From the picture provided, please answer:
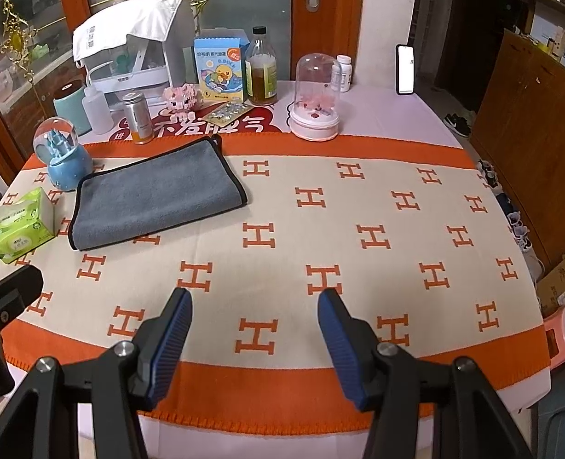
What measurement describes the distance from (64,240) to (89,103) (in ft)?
1.186

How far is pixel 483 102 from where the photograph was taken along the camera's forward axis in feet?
5.532

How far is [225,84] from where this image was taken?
628mm

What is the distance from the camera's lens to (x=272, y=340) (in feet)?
1.059

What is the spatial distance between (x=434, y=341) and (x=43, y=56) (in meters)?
2.261

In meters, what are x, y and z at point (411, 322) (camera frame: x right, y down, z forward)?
(0.177, 0.125, 0.339)

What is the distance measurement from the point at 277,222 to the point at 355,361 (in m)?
0.354

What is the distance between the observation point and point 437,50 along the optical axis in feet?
7.815

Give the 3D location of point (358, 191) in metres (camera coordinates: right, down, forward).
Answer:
(0.134, -0.065, 0.480)

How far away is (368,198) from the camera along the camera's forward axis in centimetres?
47.1

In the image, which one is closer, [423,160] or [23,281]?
[23,281]

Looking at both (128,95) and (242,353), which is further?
(128,95)

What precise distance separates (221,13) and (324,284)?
2.497 ft

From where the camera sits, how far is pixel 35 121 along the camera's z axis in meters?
0.960

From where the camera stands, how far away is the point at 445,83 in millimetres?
2599

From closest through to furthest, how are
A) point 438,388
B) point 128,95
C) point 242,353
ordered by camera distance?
point 438,388, point 242,353, point 128,95

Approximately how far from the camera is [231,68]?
58.9 centimetres

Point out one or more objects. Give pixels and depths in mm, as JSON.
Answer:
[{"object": "table", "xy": [300, 438], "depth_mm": 251}]
